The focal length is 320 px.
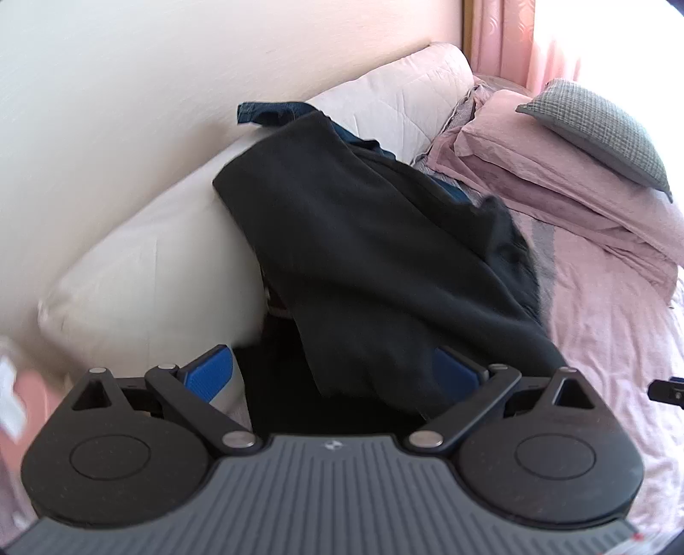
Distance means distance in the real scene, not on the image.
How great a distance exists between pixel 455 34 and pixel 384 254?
5.586ft

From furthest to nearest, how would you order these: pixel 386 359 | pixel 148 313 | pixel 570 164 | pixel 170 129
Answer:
pixel 570 164 → pixel 170 129 → pixel 148 313 → pixel 386 359

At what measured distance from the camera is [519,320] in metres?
0.288

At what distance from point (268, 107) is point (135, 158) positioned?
22.5 centimetres

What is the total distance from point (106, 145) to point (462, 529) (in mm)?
525

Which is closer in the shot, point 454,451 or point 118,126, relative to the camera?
point 454,451

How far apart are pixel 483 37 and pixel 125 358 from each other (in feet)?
6.466

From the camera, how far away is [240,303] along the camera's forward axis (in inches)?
15.94

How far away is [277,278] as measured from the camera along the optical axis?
34.5cm

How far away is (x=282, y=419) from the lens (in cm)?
36.1

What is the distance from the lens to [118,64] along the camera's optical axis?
0.295 m

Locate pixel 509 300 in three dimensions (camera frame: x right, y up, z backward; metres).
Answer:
(0.175, -0.020, -0.294)

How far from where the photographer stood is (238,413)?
437mm

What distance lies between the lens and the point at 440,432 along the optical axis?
64mm

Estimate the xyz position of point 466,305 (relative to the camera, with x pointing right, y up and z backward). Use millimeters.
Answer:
(123, -24, -288)

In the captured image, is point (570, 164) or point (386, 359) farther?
point (570, 164)

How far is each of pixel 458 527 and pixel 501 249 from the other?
402 mm

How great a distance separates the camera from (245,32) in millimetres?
443

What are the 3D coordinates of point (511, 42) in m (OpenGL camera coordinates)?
(0.920, 1.268, -1.137)

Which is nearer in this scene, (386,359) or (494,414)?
(494,414)

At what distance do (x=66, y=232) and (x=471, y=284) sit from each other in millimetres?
531

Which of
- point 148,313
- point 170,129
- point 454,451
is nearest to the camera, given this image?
point 454,451

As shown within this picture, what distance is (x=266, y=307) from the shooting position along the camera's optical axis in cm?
42.6
